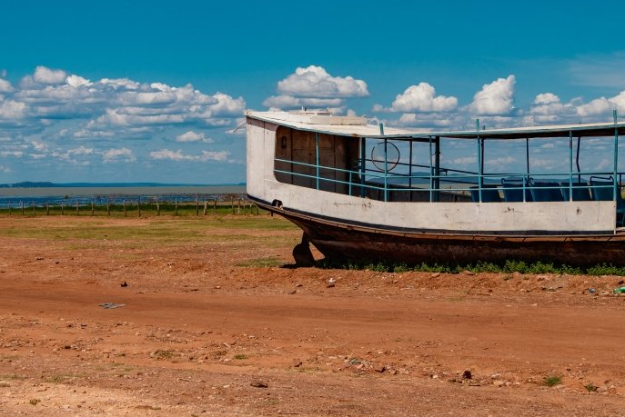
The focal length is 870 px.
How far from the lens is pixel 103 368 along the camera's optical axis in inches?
464

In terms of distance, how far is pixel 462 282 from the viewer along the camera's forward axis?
19.1 m

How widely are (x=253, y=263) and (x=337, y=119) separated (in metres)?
5.00

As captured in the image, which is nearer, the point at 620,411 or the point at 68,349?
the point at 620,411

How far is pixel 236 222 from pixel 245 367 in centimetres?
3844

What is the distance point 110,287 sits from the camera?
2128 cm

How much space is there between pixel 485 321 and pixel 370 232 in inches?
247

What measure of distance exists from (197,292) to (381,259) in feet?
15.2

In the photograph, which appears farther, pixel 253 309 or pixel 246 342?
pixel 253 309

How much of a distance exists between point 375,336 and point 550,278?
243 inches

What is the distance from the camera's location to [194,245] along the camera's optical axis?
108ft

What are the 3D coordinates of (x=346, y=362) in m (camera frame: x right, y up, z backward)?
(0.46, -2.11, -12.11)

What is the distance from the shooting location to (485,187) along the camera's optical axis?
2028cm

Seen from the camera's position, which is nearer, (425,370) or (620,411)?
(620,411)

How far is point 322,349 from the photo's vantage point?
1302 cm

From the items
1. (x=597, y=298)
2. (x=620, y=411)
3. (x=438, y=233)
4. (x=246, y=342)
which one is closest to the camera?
(x=620, y=411)

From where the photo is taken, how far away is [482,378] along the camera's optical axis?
438 inches

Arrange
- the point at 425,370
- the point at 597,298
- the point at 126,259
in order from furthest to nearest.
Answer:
the point at 126,259
the point at 597,298
the point at 425,370

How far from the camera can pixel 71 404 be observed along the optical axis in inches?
376

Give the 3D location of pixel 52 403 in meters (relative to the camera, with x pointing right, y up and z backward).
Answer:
(-2.82, -2.12, -9.61)

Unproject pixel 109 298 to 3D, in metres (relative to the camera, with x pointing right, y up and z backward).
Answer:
(-4.42, -1.96, -19.24)

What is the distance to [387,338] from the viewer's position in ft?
44.6

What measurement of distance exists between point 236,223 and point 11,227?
12.1 metres
